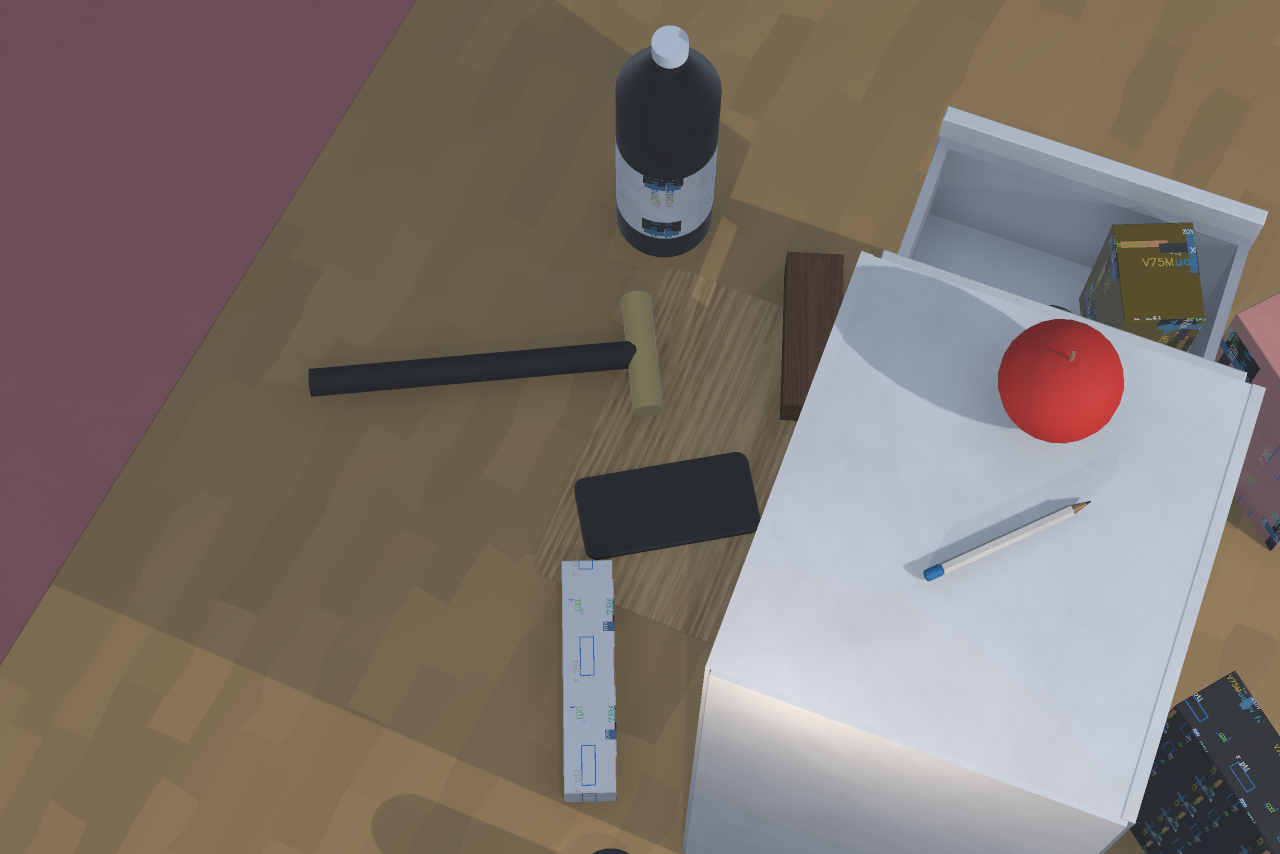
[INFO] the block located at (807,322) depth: 7 feet.
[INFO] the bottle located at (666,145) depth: 6 feet.
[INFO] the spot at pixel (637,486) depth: 7 feet.
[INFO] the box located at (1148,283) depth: 5 feet.
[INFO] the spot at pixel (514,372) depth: 7 feet.
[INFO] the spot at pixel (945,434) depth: 5 feet.
